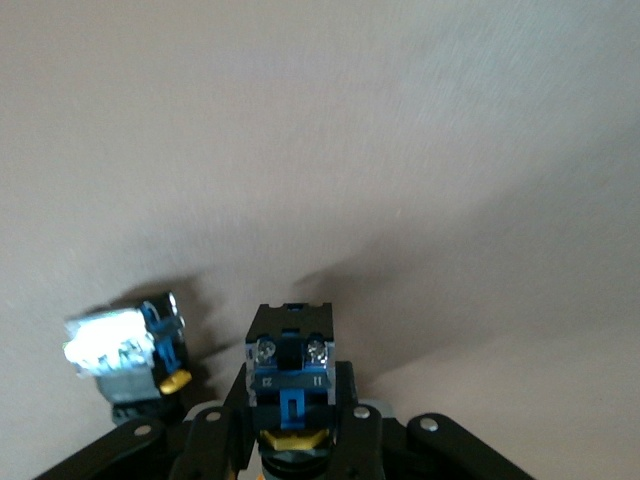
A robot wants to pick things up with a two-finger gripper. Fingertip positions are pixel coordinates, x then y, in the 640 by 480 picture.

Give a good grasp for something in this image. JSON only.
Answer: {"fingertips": [[90, 387], [224, 322]]}

